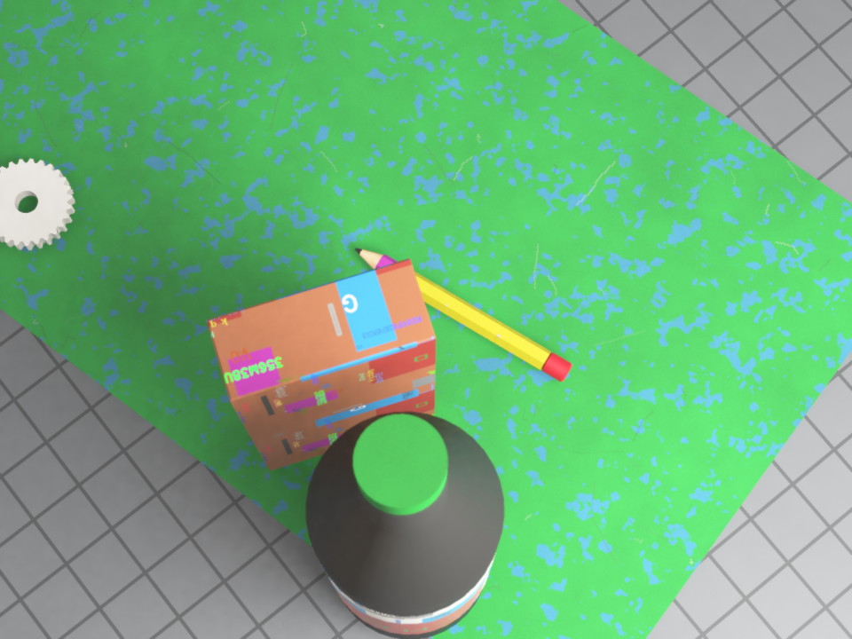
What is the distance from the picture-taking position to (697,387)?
85.7 cm

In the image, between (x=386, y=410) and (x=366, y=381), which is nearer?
(x=366, y=381)

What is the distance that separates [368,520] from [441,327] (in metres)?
0.270

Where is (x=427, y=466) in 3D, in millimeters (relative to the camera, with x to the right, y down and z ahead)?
(0, 46, 543)

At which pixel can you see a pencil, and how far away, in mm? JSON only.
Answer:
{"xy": [481, 322], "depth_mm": 854}

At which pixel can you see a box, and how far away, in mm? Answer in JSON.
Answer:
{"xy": [327, 360], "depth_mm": 679}

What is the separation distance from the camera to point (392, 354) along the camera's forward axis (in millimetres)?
686

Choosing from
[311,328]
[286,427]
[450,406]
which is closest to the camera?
[311,328]

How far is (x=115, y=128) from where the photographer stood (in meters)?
0.890

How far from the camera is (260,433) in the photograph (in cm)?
75.3

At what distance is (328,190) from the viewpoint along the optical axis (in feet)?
2.892

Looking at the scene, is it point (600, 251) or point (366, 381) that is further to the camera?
point (600, 251)

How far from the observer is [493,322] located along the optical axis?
33.63 inches

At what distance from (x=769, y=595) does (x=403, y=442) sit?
1.144ft

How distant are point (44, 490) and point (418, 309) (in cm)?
26.1

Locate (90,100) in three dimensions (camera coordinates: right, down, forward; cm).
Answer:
(-17.5, -11.4, 89.3)

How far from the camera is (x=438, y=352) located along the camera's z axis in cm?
86.1

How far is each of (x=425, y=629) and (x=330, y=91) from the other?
291 millimetres

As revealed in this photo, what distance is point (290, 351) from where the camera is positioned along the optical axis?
26.76 inches
